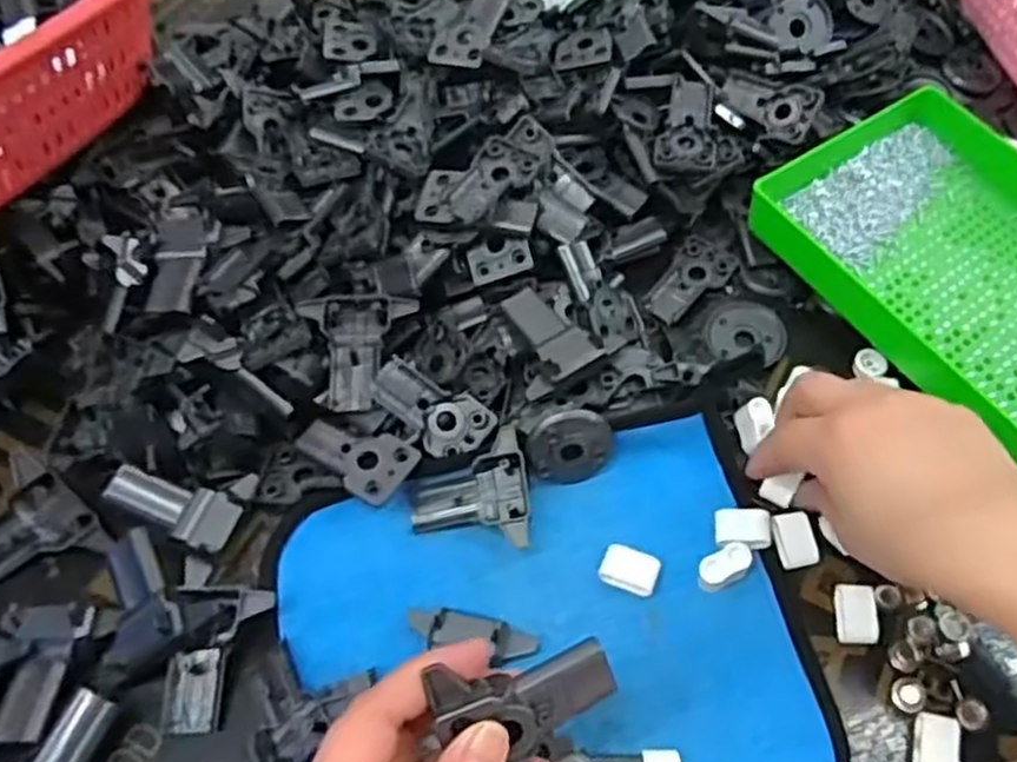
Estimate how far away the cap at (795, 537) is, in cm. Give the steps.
Edges: (786, 512), (802, 569)
Real size ≈ 2.8 cm
Size in the image = √((802 - 786)² + (569 - 512)²) = 59 px
Focal length ≈ 880 px
Distance from the camera = focal length × real size / size in the image = 880 × 2.8 / 59 = 41.8 cm
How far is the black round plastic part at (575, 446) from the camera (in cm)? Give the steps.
Edges: (525, 446), (613, 446)
Real size ≈ 4.2 cm
Size in the image = 613 - 525 = 88 px
Distance from the camera = focal length × real size / size in the image = 880 × 4.2 / 88 = 42.0 cm
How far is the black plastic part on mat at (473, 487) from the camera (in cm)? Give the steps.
Edges: (510, 426), (510, 544)
Real size ≈ 5.6 cm
Size in the image = 544 - 426 = 118 px
Distance from the camera = focal length × real size / size in the image = 880 × 5.6 / 118 = 41.8 cm
